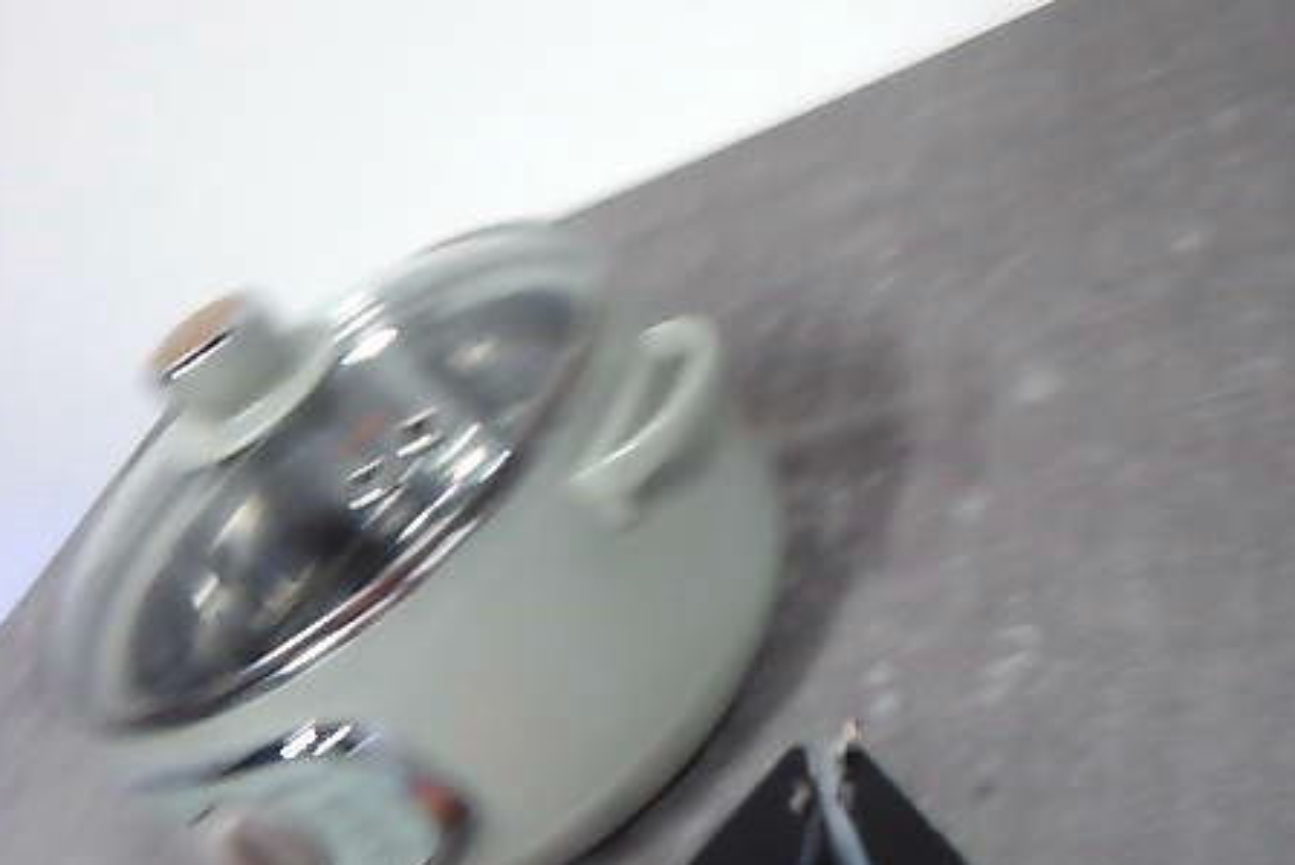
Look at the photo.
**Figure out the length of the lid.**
237 mm

